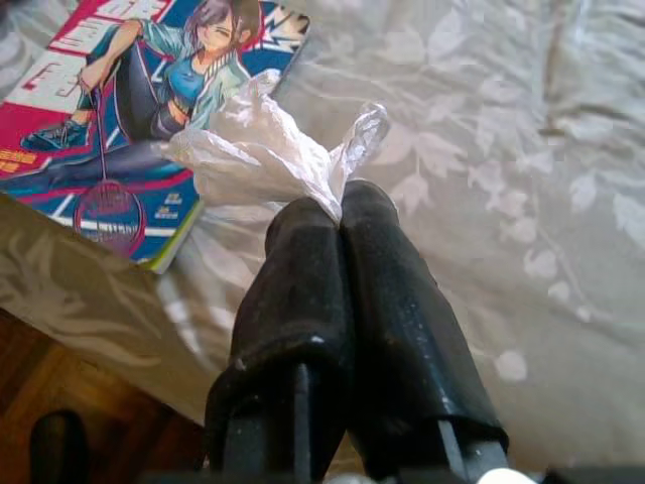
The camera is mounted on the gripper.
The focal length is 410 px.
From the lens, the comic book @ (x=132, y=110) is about 0.26m away.
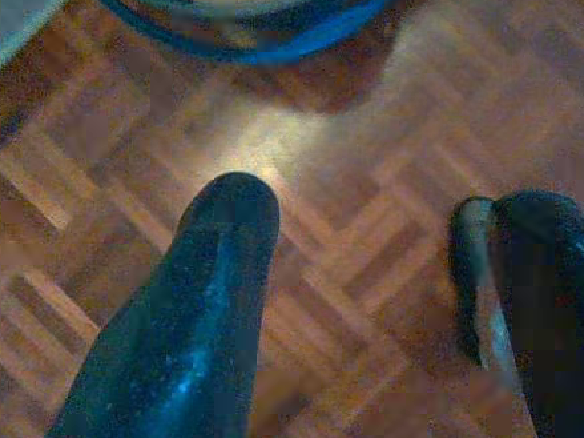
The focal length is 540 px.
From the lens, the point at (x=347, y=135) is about 0.62m away.
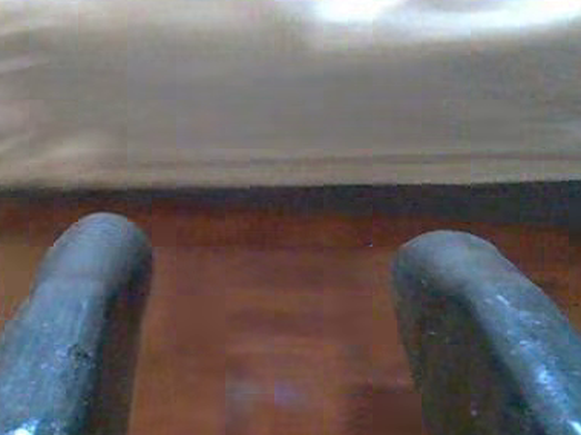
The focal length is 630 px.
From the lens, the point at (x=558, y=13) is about 0.32m away.
